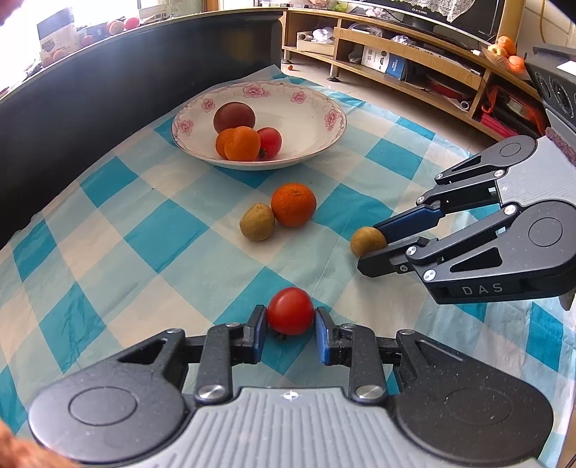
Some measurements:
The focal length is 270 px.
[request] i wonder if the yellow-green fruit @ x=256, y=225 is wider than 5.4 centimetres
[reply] nope
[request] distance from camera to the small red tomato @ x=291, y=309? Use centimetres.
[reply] 13.9
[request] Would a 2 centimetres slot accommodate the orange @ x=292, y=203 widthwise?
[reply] nope
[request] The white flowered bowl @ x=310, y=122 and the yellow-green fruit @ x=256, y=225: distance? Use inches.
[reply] 6.5
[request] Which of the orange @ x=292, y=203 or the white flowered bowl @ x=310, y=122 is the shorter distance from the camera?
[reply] orange
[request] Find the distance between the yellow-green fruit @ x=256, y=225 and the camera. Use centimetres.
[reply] 19.2
